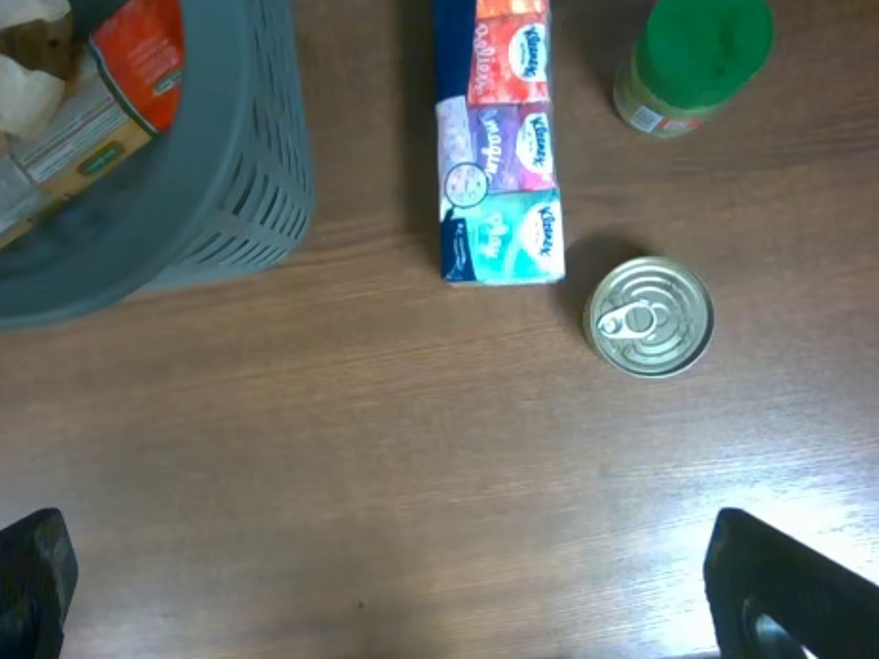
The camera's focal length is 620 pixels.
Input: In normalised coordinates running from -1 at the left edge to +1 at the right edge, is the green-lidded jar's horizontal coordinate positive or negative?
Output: positive
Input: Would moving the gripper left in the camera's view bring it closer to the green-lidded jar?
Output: no
